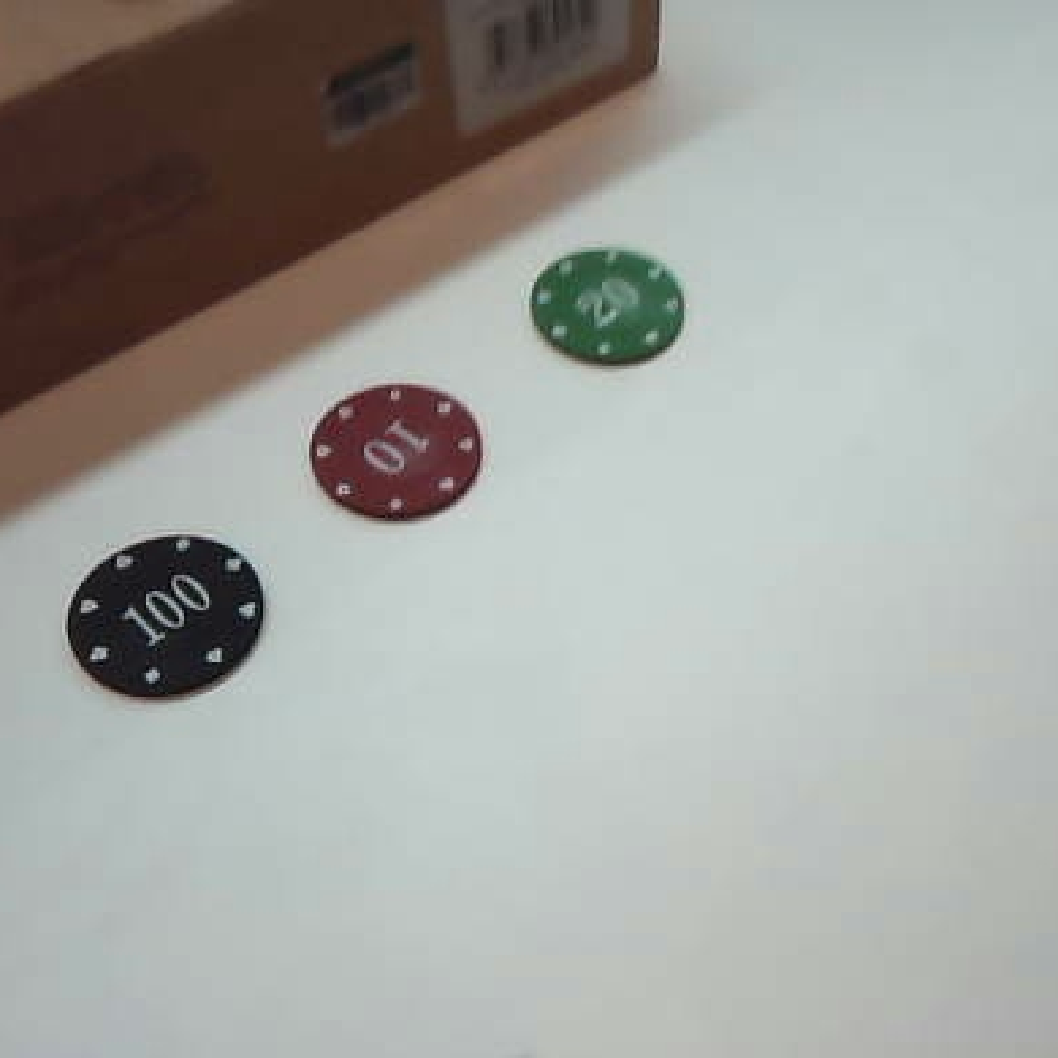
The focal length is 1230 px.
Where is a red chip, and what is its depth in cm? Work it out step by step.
Location: (397, 446)
Edges: (310, 451), (481, 451)
Size in pixels = 481 - 310 = 171 px
True size ≈ 3.8 cm
Distance from the camera = focal length × true size / size in pixels = 1230 × 3.8 / 171 = 27.3 cm
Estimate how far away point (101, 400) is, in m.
0.285
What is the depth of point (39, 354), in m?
0.278
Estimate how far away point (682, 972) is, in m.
0.222
